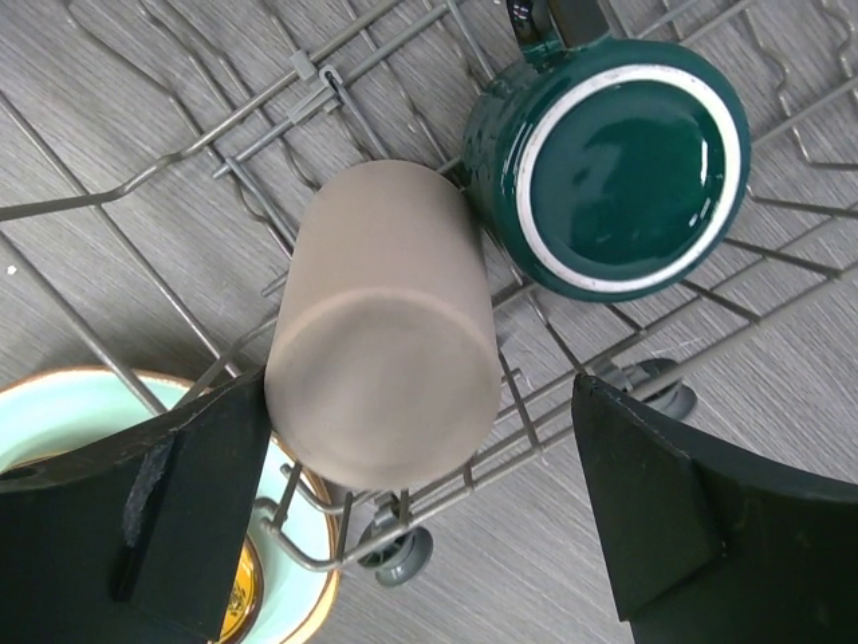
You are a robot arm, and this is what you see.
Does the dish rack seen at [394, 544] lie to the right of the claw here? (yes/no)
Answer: no
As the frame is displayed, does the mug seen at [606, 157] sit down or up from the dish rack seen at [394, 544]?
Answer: up
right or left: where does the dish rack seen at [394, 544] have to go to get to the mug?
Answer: right
